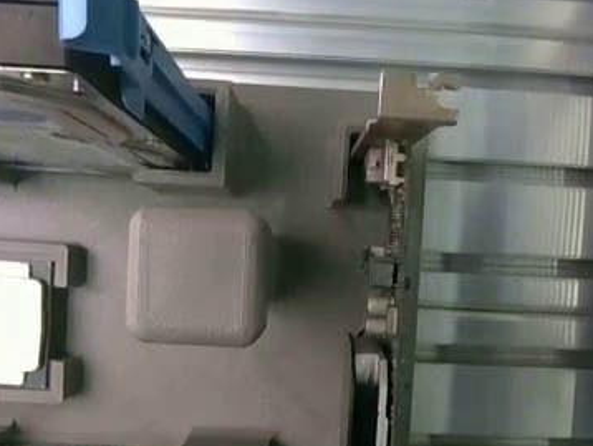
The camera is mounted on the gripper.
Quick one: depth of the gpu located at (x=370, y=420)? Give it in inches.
It's 7.8 in away.
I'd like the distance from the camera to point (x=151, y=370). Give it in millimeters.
About 276 mm from the camera.
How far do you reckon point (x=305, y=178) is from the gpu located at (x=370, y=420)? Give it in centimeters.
approx 11.5 cm
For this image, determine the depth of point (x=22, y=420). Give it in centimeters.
Approximately 27.6 cm.
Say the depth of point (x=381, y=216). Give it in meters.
0.276 m.
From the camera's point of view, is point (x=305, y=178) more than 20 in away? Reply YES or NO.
NO
